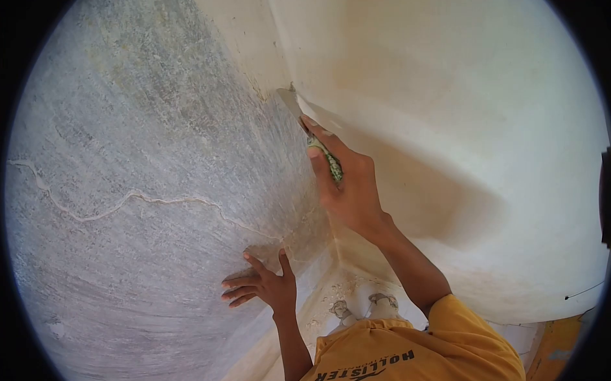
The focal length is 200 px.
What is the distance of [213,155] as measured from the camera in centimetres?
19.9

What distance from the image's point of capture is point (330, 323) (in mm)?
1270

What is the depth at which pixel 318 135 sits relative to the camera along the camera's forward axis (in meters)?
0.236

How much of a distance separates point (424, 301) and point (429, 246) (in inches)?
7.51

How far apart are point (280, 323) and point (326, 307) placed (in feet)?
3.799

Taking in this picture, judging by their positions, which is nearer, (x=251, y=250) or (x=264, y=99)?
(x=264, y=99)

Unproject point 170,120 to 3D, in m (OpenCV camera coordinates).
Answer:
(-0.120, -0.063, 0.140)

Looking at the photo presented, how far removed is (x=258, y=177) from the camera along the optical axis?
0.284m

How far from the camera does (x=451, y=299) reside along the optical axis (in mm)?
234

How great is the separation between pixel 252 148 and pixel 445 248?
19.53 inches

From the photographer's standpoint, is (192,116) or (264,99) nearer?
(192,116)

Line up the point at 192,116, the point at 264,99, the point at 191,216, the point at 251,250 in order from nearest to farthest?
the point at 192,116, the point at 191,216, the point at 264,99, the point at 251,250

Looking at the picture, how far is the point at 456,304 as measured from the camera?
0.696 ft

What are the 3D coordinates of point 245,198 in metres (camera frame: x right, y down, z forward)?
(-0.085, 0.011, 0.275)

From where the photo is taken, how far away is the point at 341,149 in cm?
22.8

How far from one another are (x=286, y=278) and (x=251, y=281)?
8.0 cm

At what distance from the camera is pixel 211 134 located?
18.7 centimetres

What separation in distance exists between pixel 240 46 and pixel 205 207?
0.608 ft

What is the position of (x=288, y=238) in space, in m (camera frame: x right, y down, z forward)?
(-0.040, 0.111, 0.455)

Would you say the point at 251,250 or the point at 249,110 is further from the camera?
the point at 251,250

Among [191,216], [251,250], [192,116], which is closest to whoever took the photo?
[192,116]

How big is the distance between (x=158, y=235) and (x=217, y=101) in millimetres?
152

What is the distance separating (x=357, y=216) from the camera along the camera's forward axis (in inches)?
9.15
